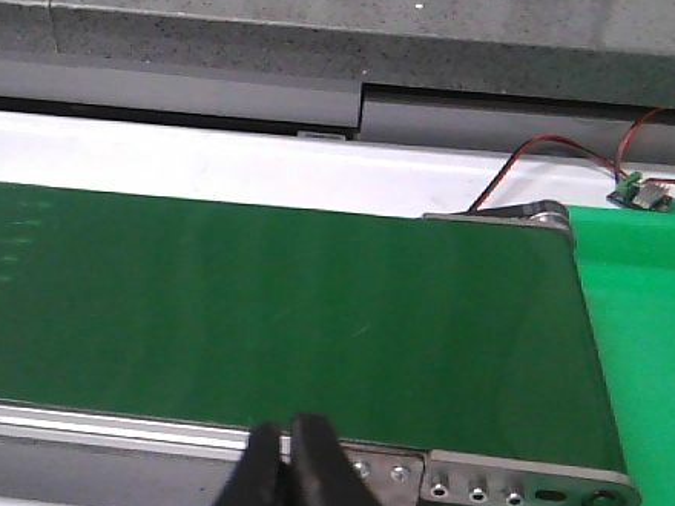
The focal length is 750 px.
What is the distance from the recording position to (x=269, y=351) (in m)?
0.32

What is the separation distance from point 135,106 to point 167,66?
0.05 m

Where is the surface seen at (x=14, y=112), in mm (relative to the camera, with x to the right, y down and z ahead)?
(-243, -106, 558)

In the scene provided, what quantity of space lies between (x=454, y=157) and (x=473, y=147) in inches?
0.72

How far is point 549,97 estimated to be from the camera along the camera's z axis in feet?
1.73

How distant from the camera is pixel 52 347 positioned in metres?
0.31

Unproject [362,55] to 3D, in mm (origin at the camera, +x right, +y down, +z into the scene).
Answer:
(16, -127, 491)

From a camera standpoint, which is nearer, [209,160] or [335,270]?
[335,270]

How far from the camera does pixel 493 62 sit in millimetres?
484

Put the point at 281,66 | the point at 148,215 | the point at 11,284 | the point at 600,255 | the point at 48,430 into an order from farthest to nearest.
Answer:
the point at 281,66 → the point at 600,255 → the point at 148,215 → the point at 11,284 → the point at 48,430

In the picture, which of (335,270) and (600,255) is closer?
(335,270)

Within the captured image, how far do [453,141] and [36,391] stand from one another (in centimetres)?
34.5

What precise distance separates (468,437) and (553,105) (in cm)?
30.3

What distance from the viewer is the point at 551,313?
0.34 metres

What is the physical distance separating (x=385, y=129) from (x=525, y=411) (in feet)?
0.94

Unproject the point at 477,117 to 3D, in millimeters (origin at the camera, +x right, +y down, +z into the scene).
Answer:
(96, -93, 527)

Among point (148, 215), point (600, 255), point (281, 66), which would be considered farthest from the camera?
point (281, 66)

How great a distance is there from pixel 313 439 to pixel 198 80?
45.9 cm

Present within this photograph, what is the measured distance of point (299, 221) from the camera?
37.8 centimetres

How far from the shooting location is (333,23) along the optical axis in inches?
19.09

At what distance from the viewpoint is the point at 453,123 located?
0.53m

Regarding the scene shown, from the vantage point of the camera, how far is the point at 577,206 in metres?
0.45

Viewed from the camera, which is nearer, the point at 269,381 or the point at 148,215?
the point at 269,381
